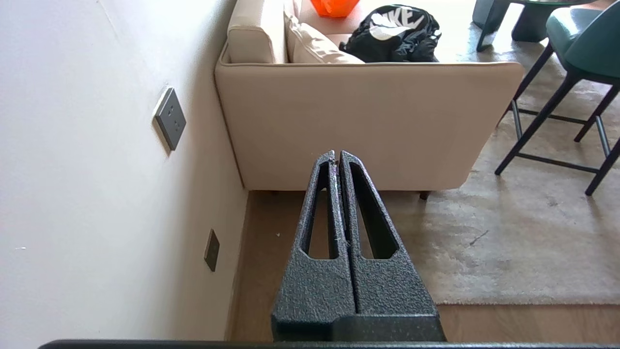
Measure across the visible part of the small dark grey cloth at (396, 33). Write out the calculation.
Real size ≈ 37.0 cm
Endpoints: (352, 33), (440, 33)
Apparent size = 440 - 352 = 88 px
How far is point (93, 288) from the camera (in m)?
0.367
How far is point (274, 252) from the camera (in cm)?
121.2
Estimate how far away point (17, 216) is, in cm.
27.0
